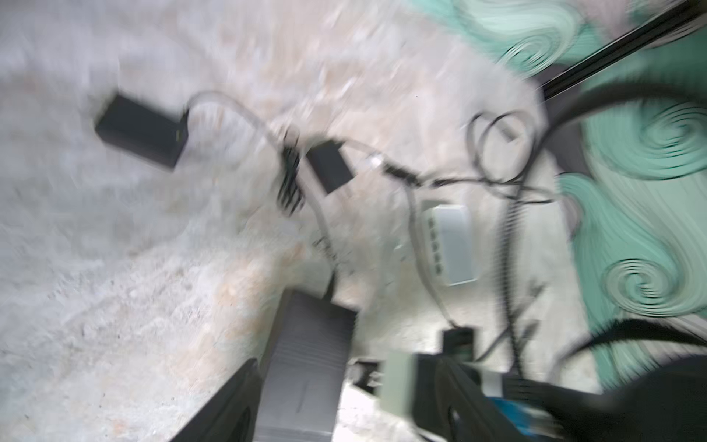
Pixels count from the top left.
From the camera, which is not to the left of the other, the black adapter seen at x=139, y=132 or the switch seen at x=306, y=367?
the switch

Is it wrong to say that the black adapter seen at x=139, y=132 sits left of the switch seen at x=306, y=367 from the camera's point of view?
no

